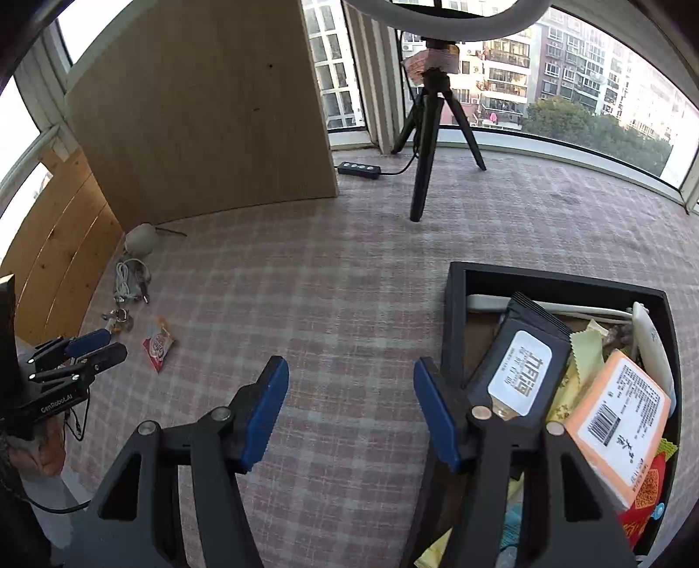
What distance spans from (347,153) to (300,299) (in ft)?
0.930

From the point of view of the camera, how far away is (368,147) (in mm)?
419

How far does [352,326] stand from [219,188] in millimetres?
311

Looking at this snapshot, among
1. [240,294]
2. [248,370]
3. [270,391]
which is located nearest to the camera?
[270,391]

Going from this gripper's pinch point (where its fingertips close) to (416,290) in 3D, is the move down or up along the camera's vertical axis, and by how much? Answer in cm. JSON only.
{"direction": "up", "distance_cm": 3.7}

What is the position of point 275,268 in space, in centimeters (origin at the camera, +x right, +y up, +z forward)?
(-9.2, 2.7, 32.0)

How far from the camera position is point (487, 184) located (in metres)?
0.336

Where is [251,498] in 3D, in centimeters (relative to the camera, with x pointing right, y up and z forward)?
(-9.6, -20.1, 18.9)

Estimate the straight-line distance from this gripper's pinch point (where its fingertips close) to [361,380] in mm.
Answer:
118

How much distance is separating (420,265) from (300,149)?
21.5 centimetres

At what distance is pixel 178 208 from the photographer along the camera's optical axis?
1.343 feet

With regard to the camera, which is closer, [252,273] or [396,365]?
[396,365]

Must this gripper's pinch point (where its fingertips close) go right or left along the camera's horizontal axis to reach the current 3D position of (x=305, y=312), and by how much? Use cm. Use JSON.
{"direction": "left", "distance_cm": 4.9}

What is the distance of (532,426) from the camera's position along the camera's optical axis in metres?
0.139

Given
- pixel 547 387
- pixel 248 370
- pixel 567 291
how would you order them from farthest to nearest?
1. pixel 248 370
2. pixel 567 291
3. pixel 547 387

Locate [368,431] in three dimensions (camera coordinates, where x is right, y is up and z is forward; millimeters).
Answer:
(16, -123, 212)

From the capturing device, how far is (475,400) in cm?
15.9

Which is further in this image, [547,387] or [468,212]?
[468,212]

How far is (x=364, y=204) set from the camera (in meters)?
0.350

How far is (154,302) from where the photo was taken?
336mm

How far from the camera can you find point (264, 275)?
31.8 cm

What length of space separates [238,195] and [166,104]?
0.204m

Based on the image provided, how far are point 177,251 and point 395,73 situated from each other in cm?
44.6

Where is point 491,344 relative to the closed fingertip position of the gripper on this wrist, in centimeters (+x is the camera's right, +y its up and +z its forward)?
(11.0, -0.5, 5.9)

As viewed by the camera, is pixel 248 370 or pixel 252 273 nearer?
pixel 248 370

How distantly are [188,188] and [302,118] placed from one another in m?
0.240

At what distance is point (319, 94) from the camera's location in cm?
25.7
